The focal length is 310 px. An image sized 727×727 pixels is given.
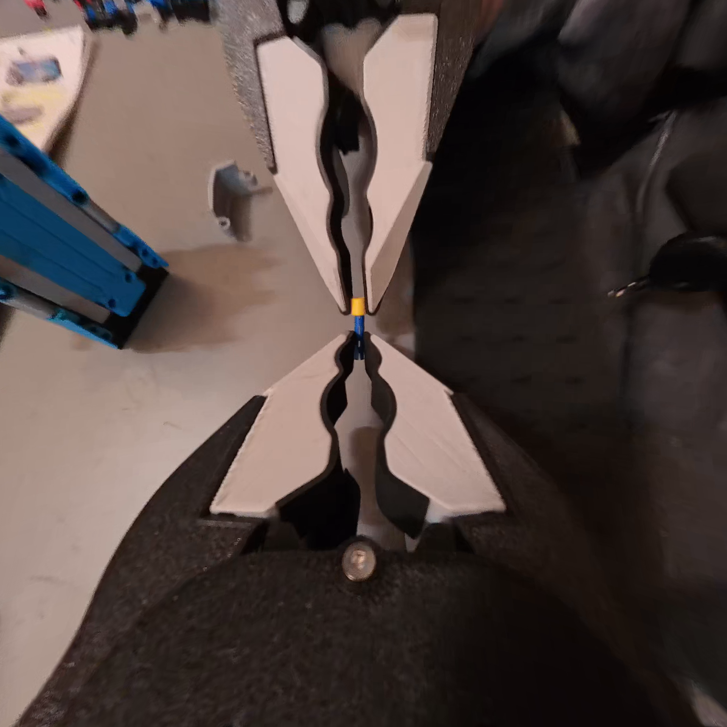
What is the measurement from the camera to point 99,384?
176 millimetres

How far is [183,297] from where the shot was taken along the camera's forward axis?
191 mm

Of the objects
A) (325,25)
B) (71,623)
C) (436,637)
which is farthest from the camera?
(71,623)

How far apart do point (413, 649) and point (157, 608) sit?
38mm

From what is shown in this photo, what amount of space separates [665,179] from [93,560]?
16.10 inches

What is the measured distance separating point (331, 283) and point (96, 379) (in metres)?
0.152

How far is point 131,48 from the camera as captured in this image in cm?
26.1

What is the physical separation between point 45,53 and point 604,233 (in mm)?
474

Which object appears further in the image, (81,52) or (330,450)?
(81,52)

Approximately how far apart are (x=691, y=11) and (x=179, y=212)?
1.134ft

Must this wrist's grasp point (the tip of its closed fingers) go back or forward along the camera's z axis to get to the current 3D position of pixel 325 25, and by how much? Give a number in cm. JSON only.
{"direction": "back", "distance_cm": 3.6}

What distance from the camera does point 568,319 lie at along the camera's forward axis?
15.6cm

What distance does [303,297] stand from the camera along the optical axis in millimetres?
188

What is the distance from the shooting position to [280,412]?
88 millimetres

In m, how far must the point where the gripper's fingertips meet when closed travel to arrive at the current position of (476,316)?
0.060

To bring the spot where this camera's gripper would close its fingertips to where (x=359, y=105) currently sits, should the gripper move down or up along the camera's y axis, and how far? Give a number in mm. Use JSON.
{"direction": "up", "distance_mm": 110}

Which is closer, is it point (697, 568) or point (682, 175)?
point (697, 568)

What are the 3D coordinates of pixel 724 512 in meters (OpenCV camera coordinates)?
(0.178, 0.073, 0.150)

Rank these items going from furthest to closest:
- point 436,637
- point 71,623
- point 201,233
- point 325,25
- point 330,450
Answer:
point 201,233, point 71,623, point 325,25, point 330,450, point 436,637

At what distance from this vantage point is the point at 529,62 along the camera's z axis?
20.4cm

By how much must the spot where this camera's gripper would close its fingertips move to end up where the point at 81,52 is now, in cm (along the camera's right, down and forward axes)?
(-23.2, -24.2, 9.8)

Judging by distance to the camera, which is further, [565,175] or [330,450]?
[565,175]

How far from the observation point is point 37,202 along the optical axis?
0.117 m

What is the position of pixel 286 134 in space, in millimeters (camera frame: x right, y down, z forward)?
(-30, -89, 119)

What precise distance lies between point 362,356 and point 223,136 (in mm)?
213

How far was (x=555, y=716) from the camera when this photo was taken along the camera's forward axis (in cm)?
3.7

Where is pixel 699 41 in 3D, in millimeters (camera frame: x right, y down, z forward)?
(213, -203, 193)
